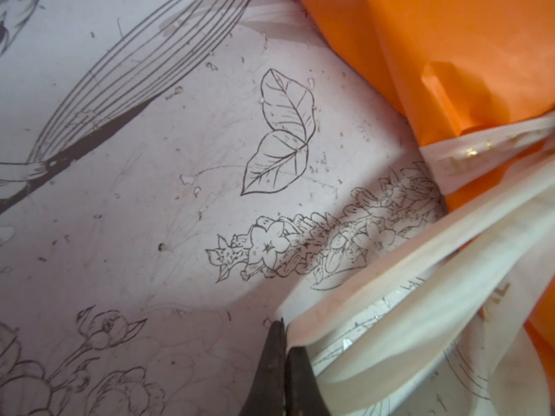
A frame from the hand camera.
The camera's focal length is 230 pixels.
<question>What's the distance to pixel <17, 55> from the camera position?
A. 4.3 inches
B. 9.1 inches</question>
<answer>A.</answer>
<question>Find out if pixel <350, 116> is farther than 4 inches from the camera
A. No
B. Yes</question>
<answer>B.</answer>
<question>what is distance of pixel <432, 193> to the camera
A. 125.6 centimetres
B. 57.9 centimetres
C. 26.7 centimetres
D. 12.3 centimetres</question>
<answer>D.</answer>
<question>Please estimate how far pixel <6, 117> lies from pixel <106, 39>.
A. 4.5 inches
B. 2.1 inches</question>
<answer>B.</answer>
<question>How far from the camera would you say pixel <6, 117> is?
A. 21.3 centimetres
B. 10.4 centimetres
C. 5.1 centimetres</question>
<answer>B.</answer>
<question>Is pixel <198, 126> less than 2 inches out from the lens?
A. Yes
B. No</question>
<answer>B.</answer>
